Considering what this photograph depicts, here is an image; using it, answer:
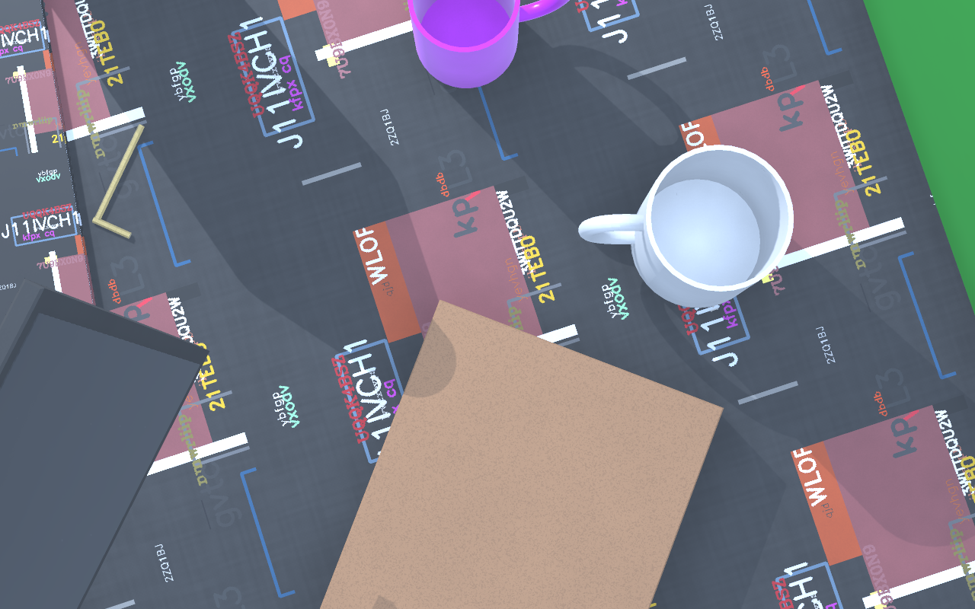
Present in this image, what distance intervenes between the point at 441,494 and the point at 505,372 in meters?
0.085

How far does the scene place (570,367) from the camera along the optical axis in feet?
3.551

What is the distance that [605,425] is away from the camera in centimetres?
107.9

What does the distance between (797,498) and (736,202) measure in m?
0.194

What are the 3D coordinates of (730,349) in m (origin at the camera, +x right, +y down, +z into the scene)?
(0.156, 0.029, 1.120)

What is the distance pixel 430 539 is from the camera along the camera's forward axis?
1073mm

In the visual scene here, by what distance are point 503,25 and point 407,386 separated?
246 millimetres

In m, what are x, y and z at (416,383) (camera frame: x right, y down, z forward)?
(-0.044, 0.049, 1.082)

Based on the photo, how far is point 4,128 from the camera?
112.4cm

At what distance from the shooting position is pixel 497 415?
42.51 inches

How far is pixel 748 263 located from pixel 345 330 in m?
0.263

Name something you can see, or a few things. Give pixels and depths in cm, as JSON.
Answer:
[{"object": "hex key", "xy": [113, 186], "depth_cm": 112.6}]

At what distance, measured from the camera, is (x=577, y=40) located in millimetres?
1138

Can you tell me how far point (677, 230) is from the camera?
112.3cm

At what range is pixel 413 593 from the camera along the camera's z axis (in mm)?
1070
